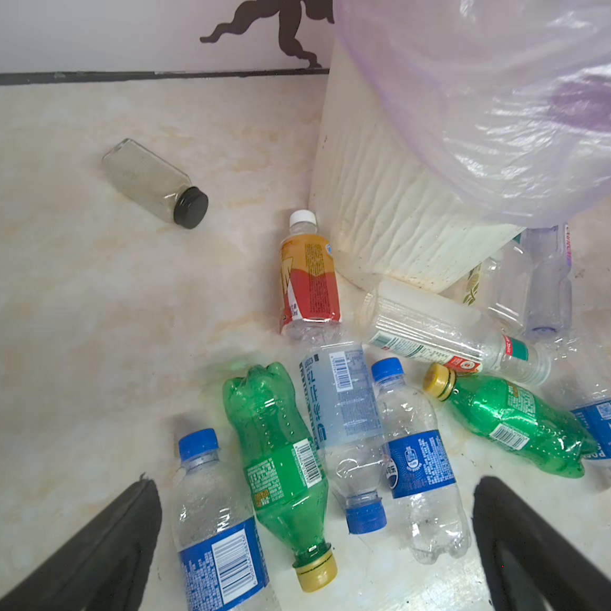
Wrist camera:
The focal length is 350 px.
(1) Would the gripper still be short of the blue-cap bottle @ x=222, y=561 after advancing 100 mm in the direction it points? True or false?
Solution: false
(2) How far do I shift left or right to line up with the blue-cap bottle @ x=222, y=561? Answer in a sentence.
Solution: The off-center distance of the blue-cap bottle @ x=222, y=561 from the gripper centerline is 60 mm to the left.
